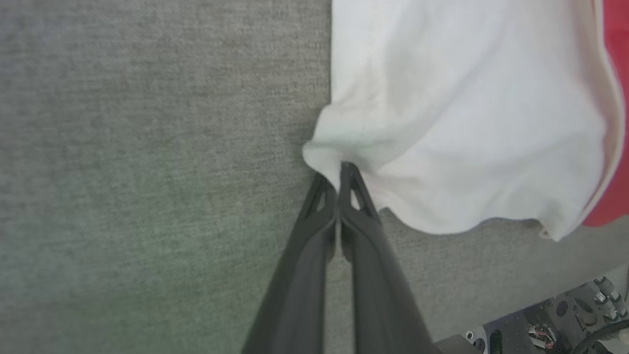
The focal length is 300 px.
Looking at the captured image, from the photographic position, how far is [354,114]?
0.09 meters

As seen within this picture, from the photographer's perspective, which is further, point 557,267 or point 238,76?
point 557,267

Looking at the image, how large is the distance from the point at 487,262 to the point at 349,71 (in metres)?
0.11

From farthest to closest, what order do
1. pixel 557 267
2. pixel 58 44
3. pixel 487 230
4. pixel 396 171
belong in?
pixel 557 267, pixel 487 230, pixel 396 171, pixel 58 44

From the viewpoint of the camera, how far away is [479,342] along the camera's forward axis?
1.235ft

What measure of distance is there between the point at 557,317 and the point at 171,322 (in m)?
0.49

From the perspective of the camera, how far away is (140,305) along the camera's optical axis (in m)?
0.10

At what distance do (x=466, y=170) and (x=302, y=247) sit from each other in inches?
2.75

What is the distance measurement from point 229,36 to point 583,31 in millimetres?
129

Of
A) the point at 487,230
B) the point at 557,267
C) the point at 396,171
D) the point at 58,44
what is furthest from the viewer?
the point at 557,267

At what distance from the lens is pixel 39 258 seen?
8.5 cm

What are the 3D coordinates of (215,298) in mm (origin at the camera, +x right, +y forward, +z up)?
(-33, 102, -40)

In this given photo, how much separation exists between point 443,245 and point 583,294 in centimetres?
43.4

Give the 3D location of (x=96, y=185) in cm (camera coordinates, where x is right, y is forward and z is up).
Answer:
(-6.0, 8.3, -0.2)

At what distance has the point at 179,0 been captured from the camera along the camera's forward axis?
0.248ft

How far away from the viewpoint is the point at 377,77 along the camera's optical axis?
92 mm

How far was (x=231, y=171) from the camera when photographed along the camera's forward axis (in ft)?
0.30

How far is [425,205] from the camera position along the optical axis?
10.9 centimetres

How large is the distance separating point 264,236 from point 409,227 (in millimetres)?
55

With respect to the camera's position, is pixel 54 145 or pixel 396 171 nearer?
pixel 54 145

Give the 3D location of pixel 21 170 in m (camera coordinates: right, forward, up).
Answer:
(-0.077, 0.077, 0.002)

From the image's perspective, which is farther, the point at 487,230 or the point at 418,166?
the point at 487,230

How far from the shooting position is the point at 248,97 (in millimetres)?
86
